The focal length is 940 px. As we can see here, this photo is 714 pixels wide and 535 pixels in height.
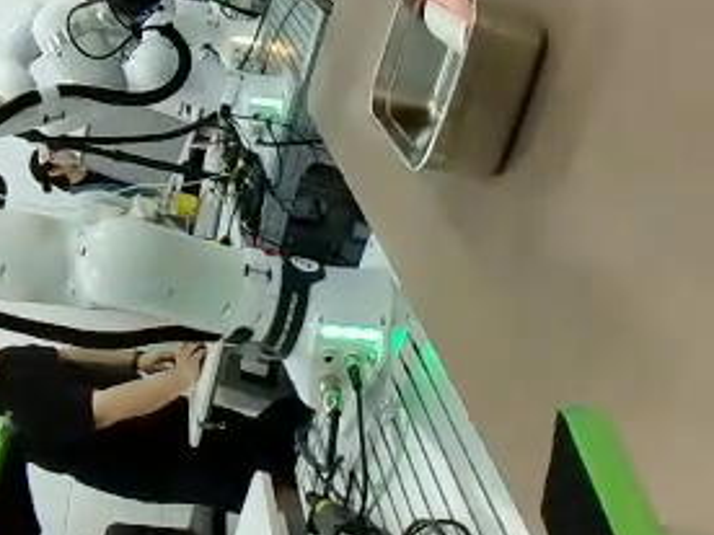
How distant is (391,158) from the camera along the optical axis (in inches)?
33.61

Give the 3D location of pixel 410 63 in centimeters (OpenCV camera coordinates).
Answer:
(4.3, -16.3, 74.3)

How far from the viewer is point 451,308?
0.658 metres

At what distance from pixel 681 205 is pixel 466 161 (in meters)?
0.204

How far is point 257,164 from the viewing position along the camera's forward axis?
2.365 m

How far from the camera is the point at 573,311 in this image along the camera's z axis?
503 millimetres

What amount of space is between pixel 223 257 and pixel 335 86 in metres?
0.244

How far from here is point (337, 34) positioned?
1155mm

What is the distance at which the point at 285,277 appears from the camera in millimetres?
1134

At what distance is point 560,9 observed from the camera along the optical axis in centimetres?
58.5

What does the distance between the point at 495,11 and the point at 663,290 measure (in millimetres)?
237

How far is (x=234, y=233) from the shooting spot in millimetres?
2416

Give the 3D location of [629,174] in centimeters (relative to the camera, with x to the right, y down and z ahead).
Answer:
(14.2, -4.7, 47.3)

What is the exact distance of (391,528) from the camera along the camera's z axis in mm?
1042

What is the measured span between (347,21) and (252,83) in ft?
4.317

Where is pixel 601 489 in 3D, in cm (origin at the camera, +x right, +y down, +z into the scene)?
(3.1, 2.9, 11.7)

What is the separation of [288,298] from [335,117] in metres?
0.224
